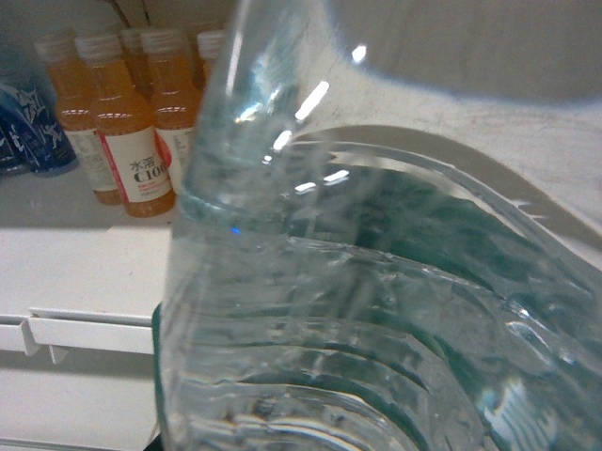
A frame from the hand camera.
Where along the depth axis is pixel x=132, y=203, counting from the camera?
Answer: 443 millimeters
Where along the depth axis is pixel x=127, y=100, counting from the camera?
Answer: 392 millimeters
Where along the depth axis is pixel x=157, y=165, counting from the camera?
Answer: 432 millimeters
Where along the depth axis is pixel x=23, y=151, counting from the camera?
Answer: 559 millimeters
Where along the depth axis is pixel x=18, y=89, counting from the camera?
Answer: 511 millimeters
